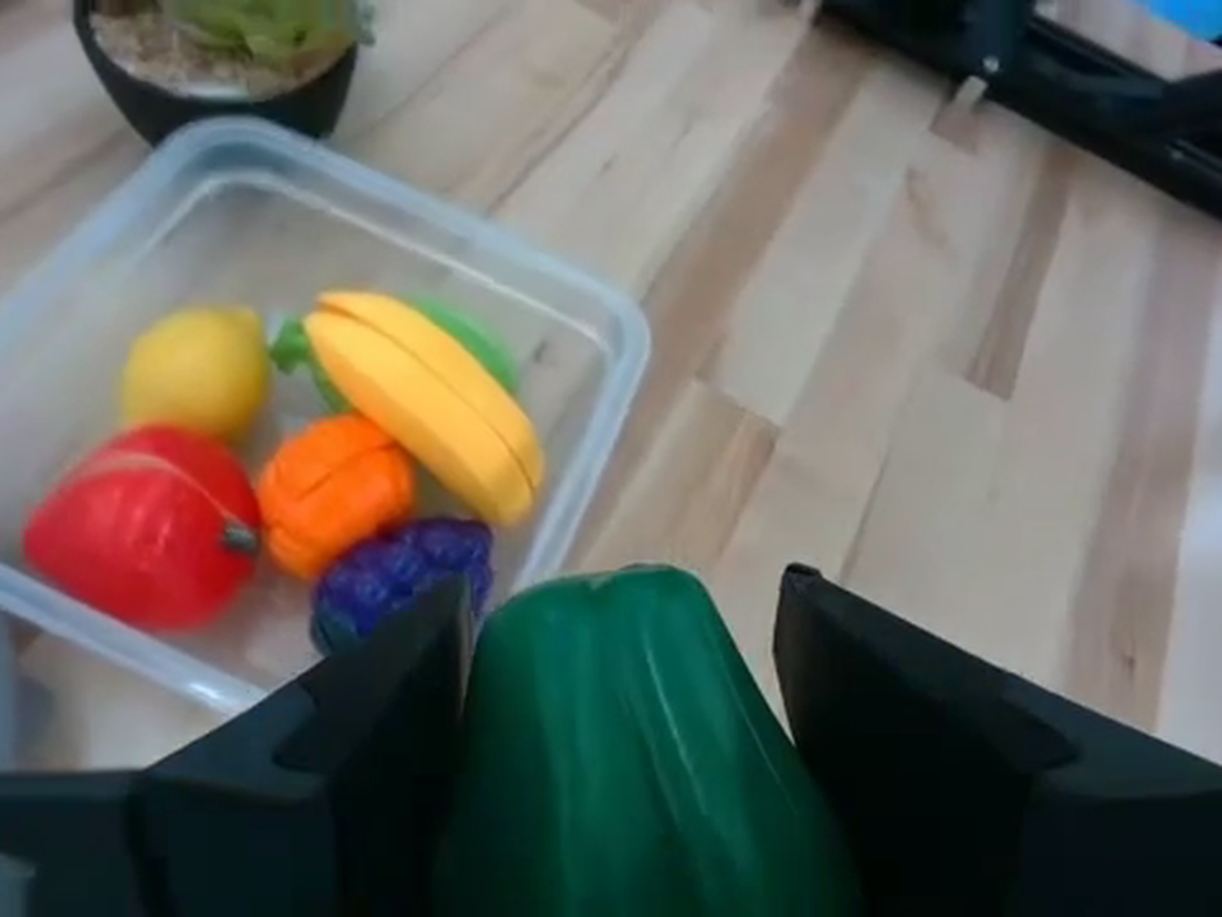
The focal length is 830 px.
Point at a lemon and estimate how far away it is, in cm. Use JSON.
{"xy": [197, 375], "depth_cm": 25.8}
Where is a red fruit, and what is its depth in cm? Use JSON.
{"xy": [138, 531], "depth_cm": 22.0}
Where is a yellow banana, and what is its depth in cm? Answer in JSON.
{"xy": [439, 403], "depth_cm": 24.0}
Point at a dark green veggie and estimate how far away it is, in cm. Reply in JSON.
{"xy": [627, 739], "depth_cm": 7.9}
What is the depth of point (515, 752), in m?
0.08
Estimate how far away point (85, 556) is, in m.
0.22
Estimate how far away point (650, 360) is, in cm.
34.8
